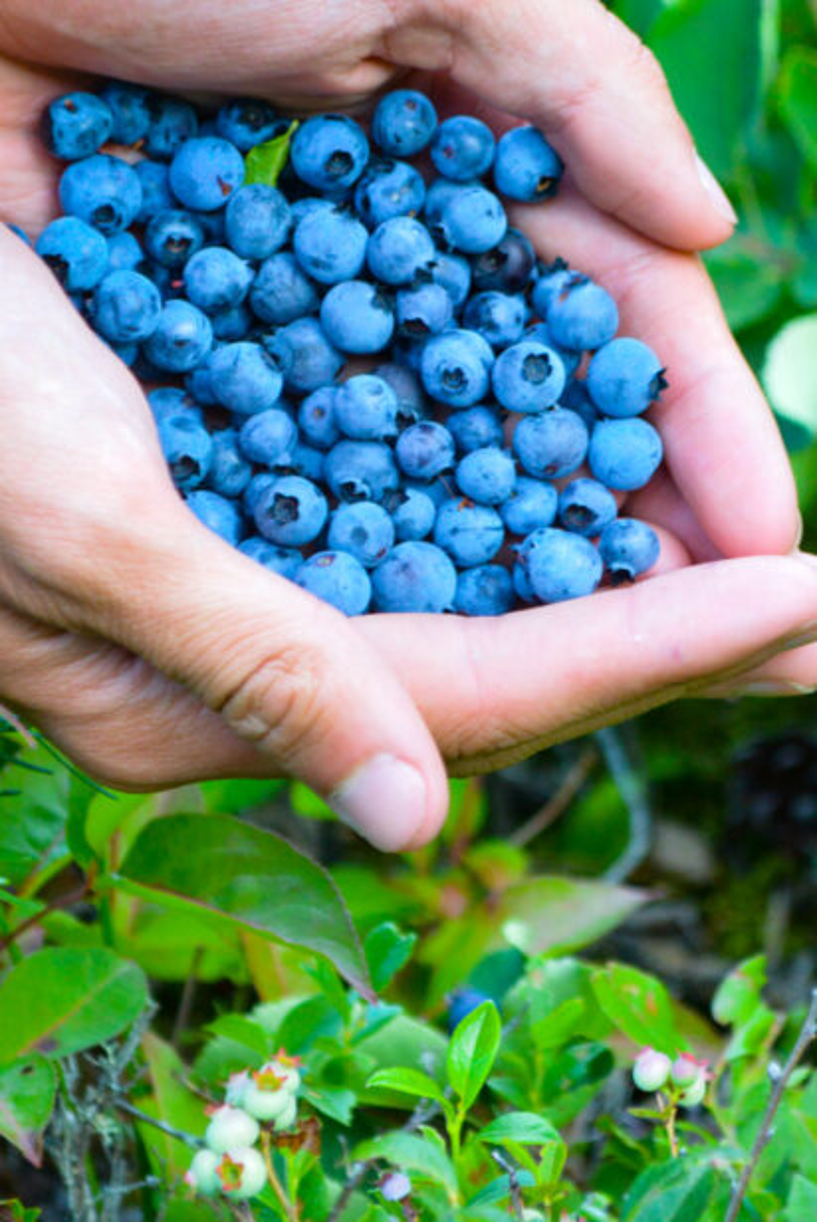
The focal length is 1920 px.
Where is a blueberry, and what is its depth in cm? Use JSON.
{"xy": [415, 580], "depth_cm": 29.2}
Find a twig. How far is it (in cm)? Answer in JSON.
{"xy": [631, 802], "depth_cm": 40.0}
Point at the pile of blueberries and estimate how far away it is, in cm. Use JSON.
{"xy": [363, 344], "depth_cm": 31.0}
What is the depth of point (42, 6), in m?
0.312
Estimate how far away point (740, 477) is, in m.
0.300
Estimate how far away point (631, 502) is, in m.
0.322
